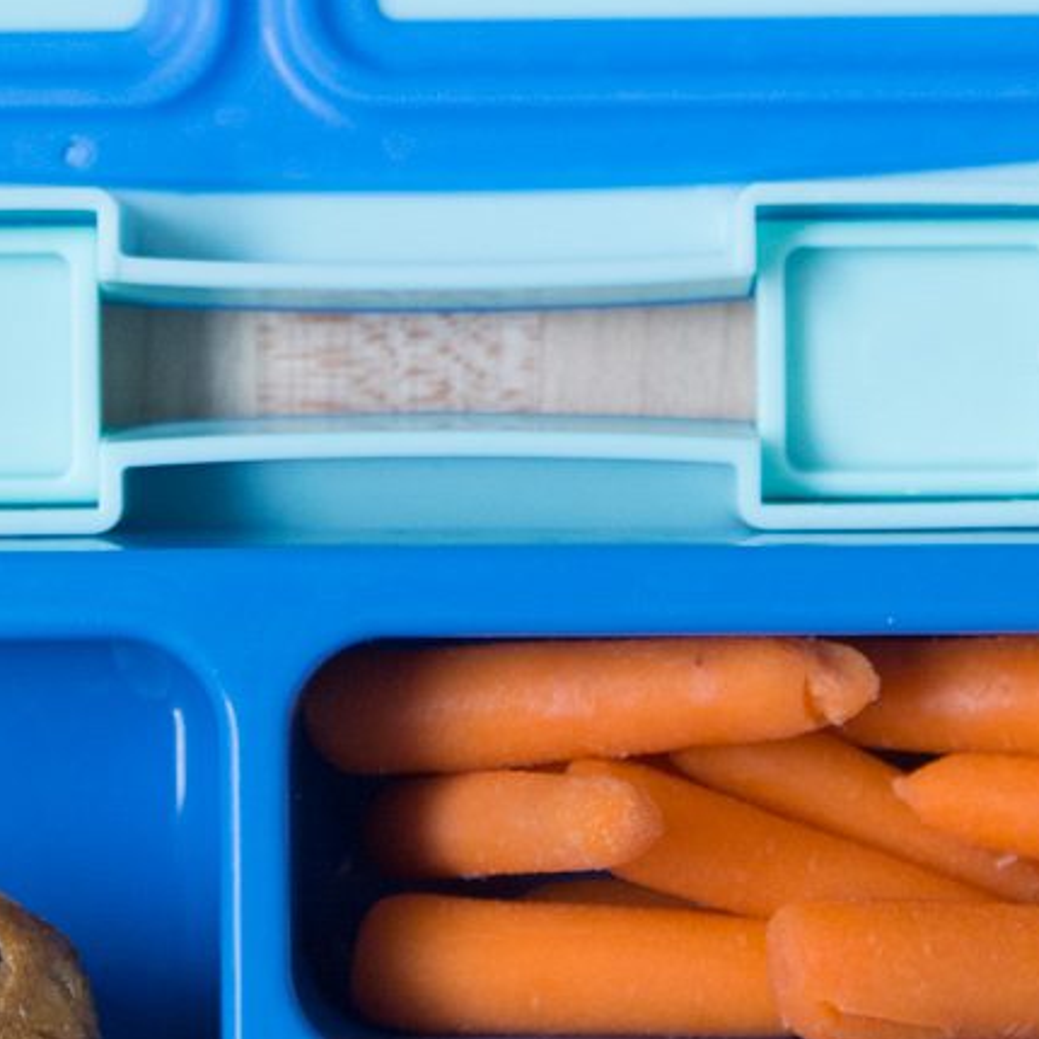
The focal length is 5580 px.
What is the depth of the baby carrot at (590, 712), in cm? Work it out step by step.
Edge pixels: (303, 709), (877, 698)
True size ≈ 5.7 cm
Size in pixels = √((877 − 303)² + (709 − 698)²) = 574 px
Distance from the camera = focal length × true size ÷ size in pixels = 5580 × 5.7 ÷ 574 = 55.4 cm
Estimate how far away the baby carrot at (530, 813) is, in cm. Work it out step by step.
Edge pixels: (361, 840), (664, 820)
True size ≈ 3.0 cm
Size in pixels = √((664 − 361)² + (840 − 820)²) = 304 px
Distance from the camera = focal length × true size ÷ size in pixels = 5580 × 3.0 ÷ 304 = 55.1 cm
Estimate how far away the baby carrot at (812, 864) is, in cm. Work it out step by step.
Edge pixels: (636, 761), (976, 899)
True size ≈ 3.7 cm
Size in pixels = √((976 − 636)² + (899 − 761)²) = 367 px
Distance from the camera = focal length × true size ÷ size in pixels = 5580 × 3.7 ÷ 367 = 56.3 cm
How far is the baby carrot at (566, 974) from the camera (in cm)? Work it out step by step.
Edge pixels: (352, 963), (766, 963)
True size ≈ 4.1 cm
Size in pixels = 766 − 352 = 414 px
Distance from the camera = focal length × true size ÷ size in pixels = 5580 × 4.1 ÷ 414 = 55.3 cm
